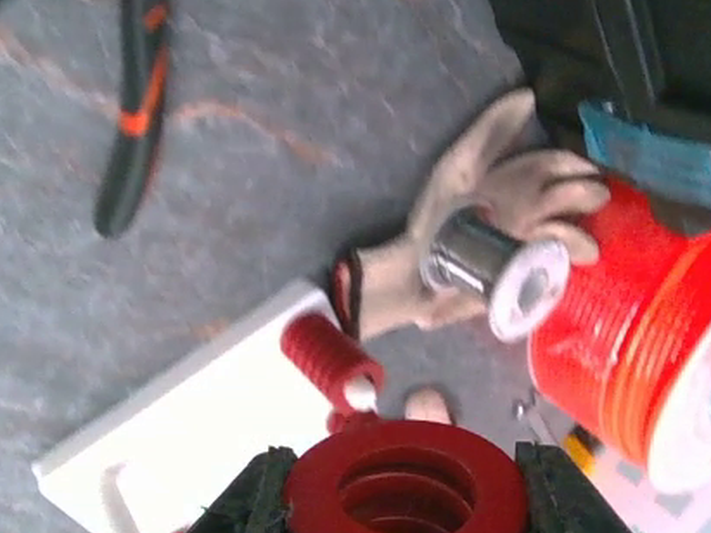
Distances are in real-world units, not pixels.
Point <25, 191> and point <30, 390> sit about 9.1cm from each other.
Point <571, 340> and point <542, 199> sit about 10.4cm from each other.
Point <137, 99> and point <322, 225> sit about 11.9cm from each other.
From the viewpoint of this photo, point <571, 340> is 45.4cm away.
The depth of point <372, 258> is 35.4cm.
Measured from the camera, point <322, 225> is 34.9cm away.
